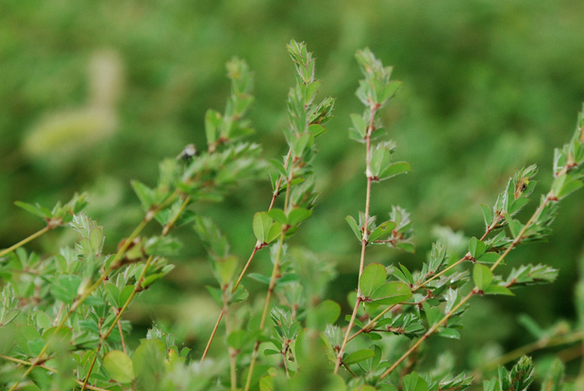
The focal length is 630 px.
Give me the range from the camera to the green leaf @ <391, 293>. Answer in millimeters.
~216 millimeters
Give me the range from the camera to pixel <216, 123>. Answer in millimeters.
~198 millimeters
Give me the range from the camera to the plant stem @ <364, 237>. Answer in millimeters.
~230 millimeters
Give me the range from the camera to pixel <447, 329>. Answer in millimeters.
~221 millimeters
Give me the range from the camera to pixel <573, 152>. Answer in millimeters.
~206 millimeters
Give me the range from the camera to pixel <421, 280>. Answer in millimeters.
~224 millimeters
